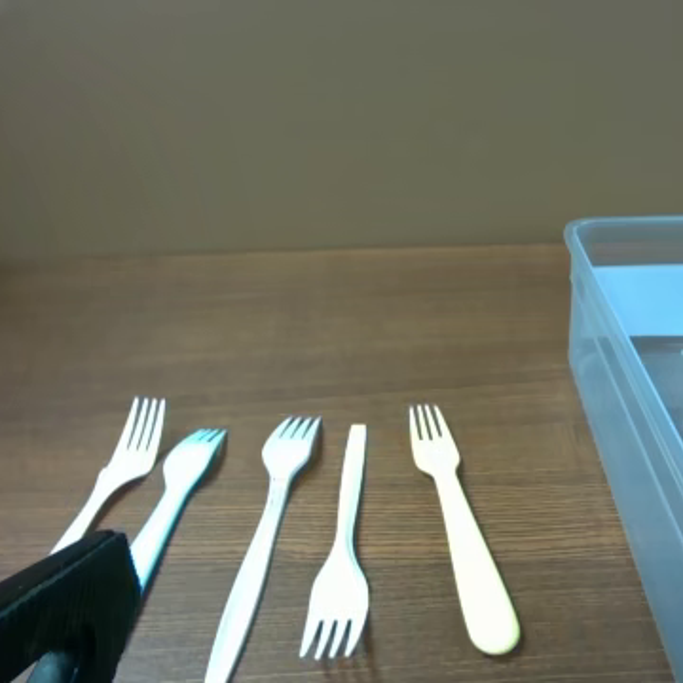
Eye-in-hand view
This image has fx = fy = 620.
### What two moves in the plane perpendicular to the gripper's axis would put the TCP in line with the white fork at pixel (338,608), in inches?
Left by 1.6in, down by 6.1in

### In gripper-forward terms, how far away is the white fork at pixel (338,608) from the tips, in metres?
0.125m

